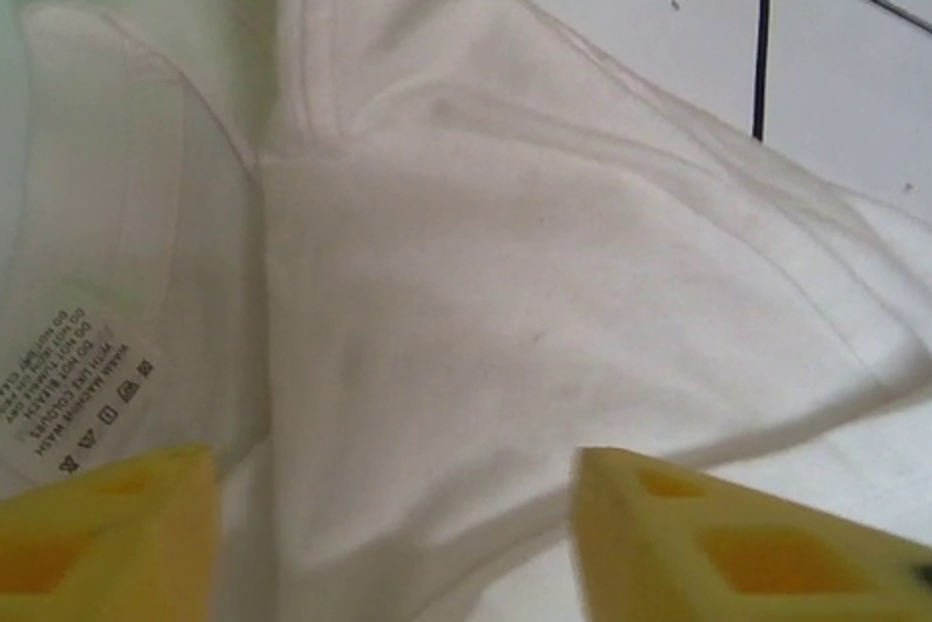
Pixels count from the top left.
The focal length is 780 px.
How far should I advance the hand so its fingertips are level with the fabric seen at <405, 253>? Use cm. 8.1cm
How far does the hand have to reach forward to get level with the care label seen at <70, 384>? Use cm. 4.3cm
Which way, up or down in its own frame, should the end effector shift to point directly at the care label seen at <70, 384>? Down
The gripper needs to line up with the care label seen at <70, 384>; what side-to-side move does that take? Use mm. Left by 58mm
